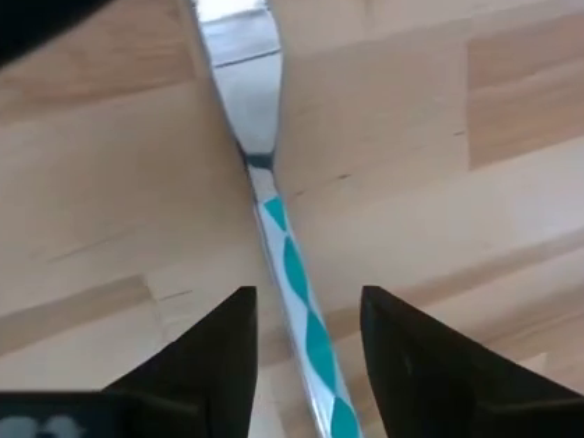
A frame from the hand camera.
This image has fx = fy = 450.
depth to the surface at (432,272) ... 0.146 metres
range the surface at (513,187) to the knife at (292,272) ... 0.078 metres
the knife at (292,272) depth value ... 0.123 metres
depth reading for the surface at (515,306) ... 0.166 metres
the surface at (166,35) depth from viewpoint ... 0.096 metres
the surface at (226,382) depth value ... 0.063 metres
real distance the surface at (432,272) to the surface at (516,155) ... 0.044 metres
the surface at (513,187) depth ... 0.146 metres
